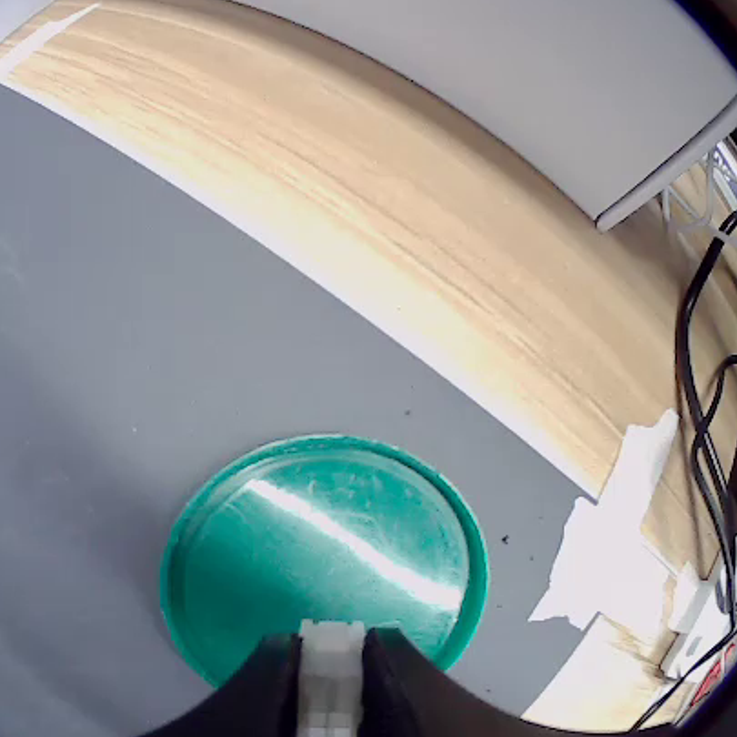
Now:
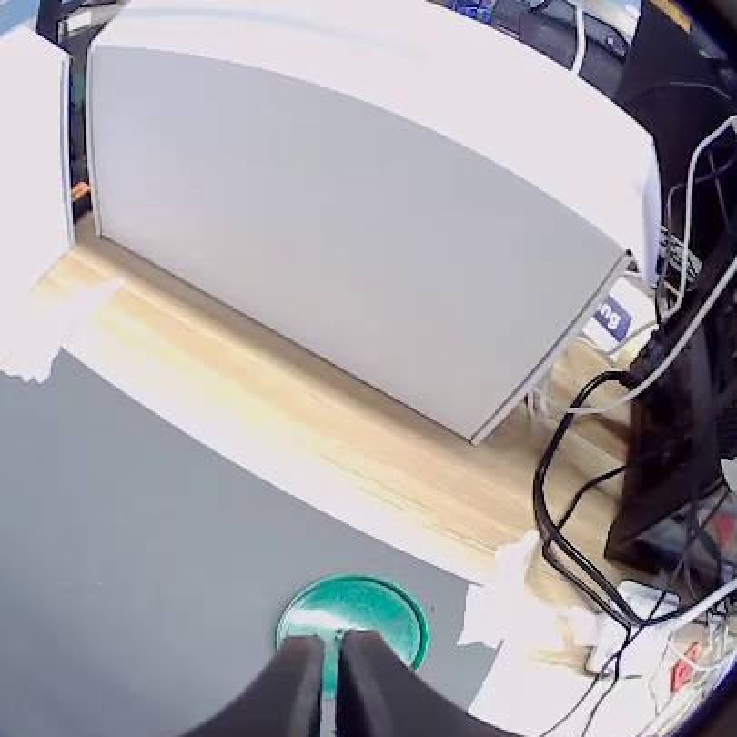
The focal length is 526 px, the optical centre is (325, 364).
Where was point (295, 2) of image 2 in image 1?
out of view
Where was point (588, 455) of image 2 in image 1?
[725, 318]
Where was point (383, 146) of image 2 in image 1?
out of view
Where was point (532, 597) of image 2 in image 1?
[650, 537]
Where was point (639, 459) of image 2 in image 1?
out of view
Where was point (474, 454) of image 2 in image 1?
[599, 243]
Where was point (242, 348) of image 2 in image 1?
[232, 35]
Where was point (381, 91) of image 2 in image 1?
out of view
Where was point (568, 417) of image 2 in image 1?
[717, 245]
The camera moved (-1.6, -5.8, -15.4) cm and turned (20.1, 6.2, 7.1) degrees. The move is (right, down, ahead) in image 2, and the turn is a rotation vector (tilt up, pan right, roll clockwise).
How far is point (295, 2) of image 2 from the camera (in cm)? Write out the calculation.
Same point in image 1: out of view, so can't triangulate
Estimated depth ≈ 19.9 cm
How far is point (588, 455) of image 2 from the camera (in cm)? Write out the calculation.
Same point in image 1: (725, 318)
Lens distortion: too large to triangulate
Estimated depth ≈ 35.4 cm
